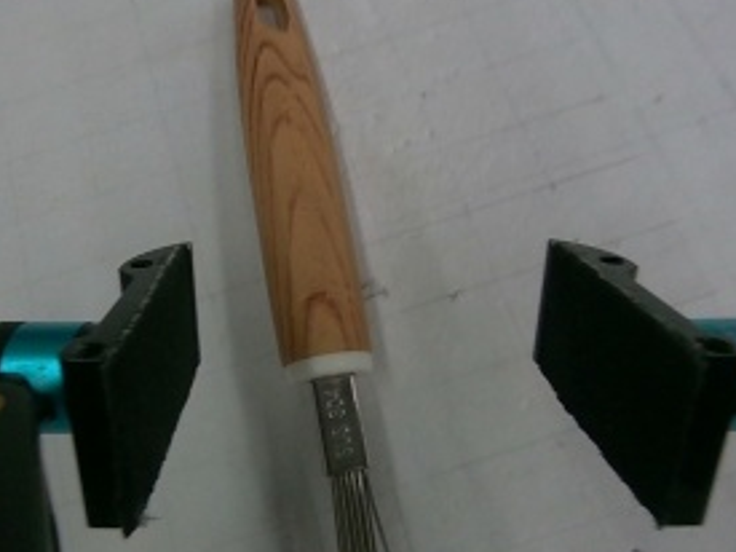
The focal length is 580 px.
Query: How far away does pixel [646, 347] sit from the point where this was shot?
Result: 7.8 cm
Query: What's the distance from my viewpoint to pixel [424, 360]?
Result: 14.5 cm
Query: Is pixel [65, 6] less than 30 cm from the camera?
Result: yes
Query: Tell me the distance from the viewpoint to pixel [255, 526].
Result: 13.4 cm
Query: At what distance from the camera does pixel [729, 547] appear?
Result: 13.4 cm
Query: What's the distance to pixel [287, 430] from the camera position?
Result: 14.1 cm
